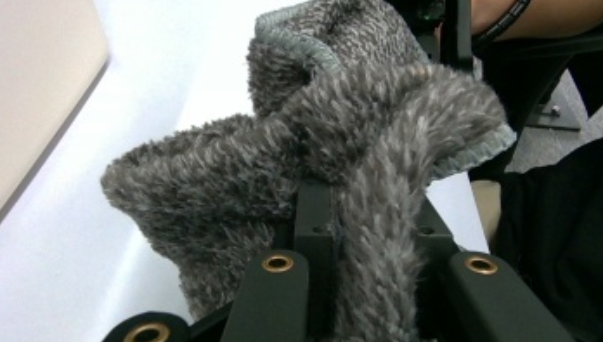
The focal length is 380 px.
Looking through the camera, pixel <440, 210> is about 270 mm away.
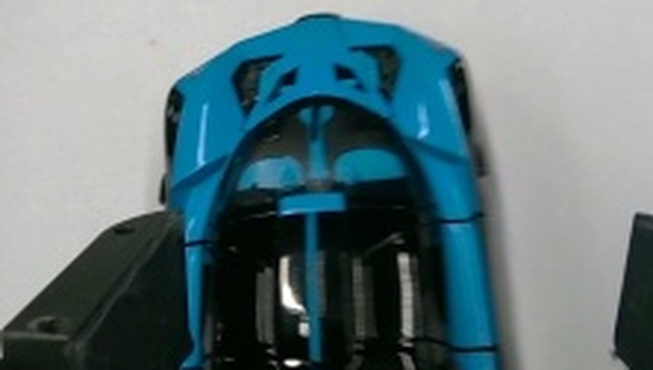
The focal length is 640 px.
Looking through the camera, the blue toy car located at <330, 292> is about 111 mm away.
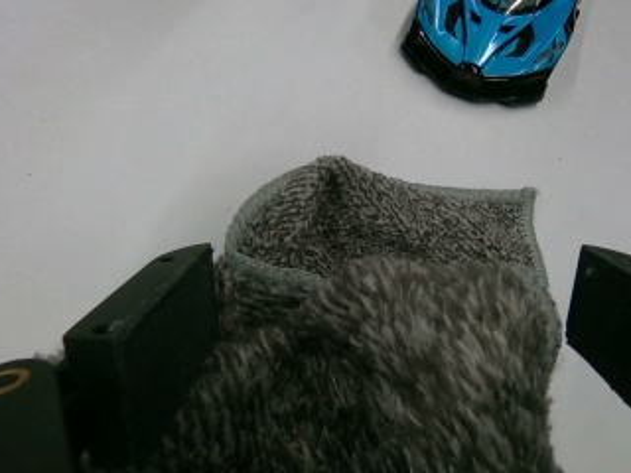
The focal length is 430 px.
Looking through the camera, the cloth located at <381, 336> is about 117 mm away.
